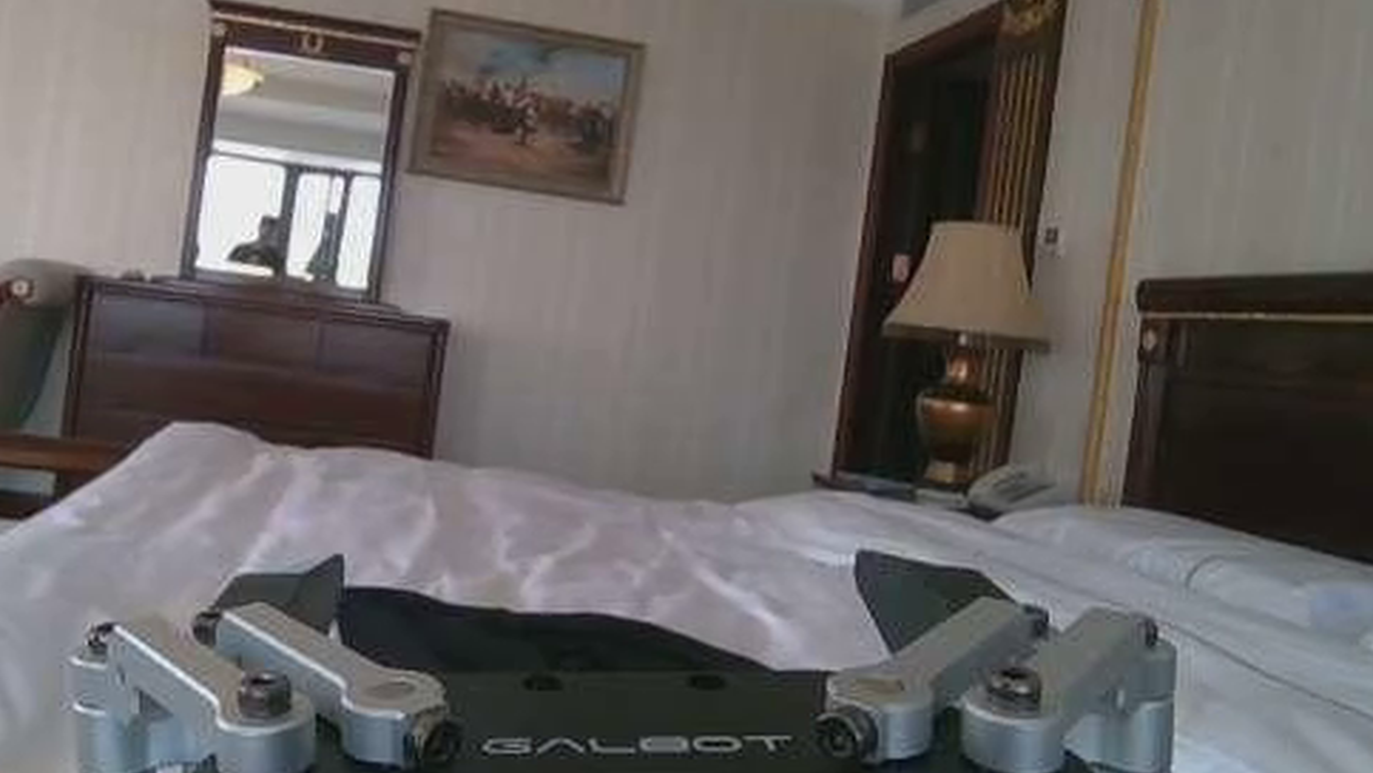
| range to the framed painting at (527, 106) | 411.2 cm |
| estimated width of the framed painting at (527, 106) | 79.4 cm |
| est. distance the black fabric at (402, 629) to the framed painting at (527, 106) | 336.9 cm |
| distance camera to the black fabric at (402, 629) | 90.4 cm |
